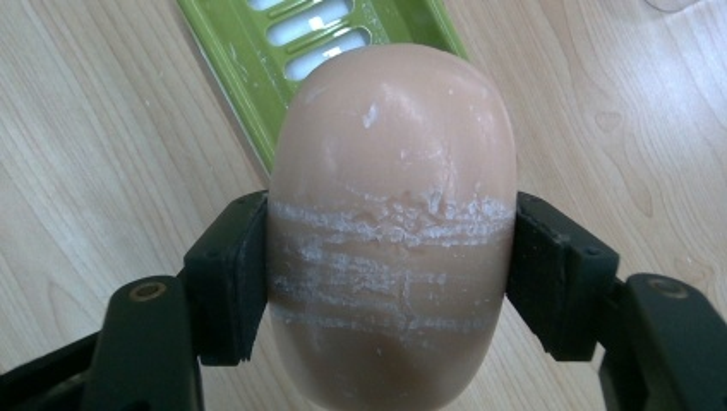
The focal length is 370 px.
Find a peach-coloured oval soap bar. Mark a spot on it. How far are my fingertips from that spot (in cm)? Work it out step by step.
Where the fingertips would meet: pixel (392, 226), depth ~ 11.2 cm
Peach-coloured oval soap bar: pixel (391, 201), depth ~ 7.4 cm
Ahead = object depth - fingertip depth = 7.4 - 11.2 = -3.8 cm
Right of the fingertips ~ -0.3 cm
Down from the fingertips ~ -0.7 cm
Straight-line distance = sqrt(ahead**2 + right**2 + down**2) = sqrt((-3.8)**2 + (-0.3)**2 + (-0.7)**2) = 3.9 cm
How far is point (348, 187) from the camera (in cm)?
7.5
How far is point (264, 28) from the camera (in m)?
0.168
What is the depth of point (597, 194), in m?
0.200
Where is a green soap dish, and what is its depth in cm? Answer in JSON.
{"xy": [266, 38], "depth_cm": 16.8}
